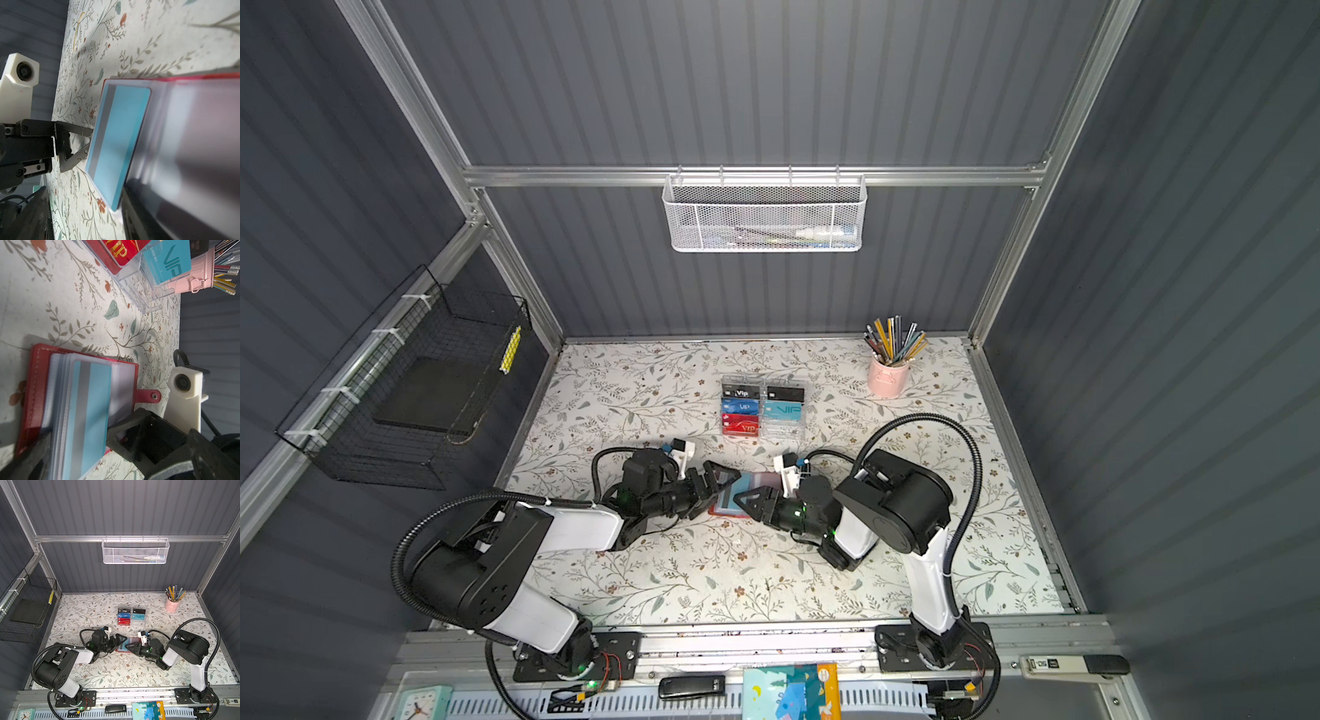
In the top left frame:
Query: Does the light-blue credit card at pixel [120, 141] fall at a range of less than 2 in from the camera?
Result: no
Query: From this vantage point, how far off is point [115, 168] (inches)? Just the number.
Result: 4.2
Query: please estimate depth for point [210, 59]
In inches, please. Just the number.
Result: 3.2
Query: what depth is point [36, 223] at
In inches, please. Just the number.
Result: 2.6
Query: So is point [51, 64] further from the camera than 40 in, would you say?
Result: no
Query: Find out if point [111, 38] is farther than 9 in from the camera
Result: no
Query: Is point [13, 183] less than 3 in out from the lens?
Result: no
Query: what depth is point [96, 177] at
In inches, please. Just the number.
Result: 4.9
